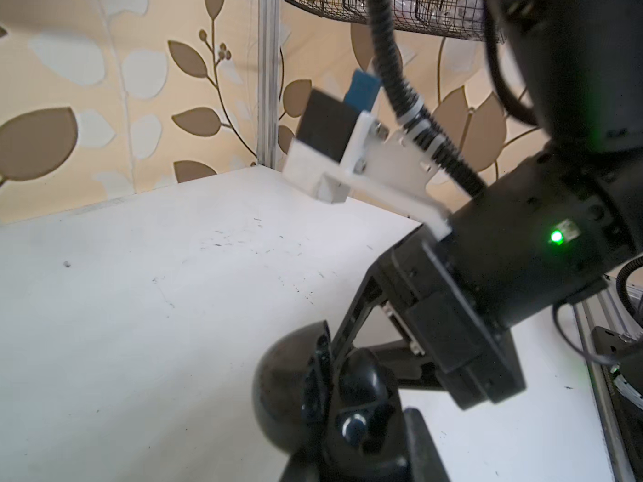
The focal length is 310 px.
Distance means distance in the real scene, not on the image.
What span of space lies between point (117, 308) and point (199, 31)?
1.658 feet

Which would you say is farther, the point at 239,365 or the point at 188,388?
the point at 239,365

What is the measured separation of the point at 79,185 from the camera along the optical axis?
0.539 metres

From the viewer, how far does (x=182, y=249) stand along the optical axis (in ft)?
1.461

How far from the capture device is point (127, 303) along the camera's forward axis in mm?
348

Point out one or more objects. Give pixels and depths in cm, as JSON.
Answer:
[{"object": "open black charging case", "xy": [287, 387], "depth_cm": 7.6}]

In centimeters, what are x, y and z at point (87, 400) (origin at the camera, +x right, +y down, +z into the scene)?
(-17.2, 11.2, 25.6)

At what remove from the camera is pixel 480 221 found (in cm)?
12.2

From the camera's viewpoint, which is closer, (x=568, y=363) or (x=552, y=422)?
(x=552, y=422)

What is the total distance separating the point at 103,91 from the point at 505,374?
631 mm

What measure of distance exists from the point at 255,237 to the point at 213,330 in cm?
18.8

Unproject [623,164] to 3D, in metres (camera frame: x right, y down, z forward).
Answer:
(0.102, -0.024, 0.090)

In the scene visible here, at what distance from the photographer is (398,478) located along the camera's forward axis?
2.45 inches

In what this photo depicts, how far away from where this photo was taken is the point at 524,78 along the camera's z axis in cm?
8.7

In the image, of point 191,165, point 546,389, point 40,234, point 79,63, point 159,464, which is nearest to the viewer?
point 159,464

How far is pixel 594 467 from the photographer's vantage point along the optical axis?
0.723 feet

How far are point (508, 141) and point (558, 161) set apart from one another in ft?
1.727

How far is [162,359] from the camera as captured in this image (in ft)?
0.953
